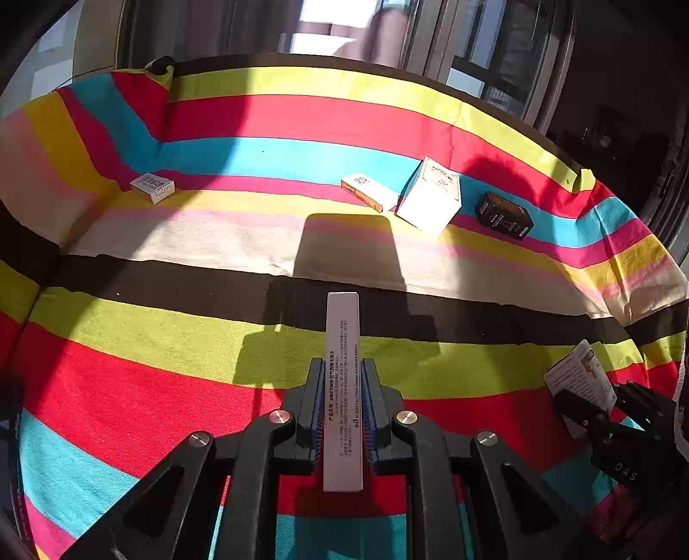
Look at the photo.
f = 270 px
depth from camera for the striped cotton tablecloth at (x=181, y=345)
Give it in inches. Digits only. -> 5.1
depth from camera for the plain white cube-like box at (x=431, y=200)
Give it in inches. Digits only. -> 9.3
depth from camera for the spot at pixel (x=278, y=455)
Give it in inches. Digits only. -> 2.4
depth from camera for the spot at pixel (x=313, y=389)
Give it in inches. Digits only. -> 3.5
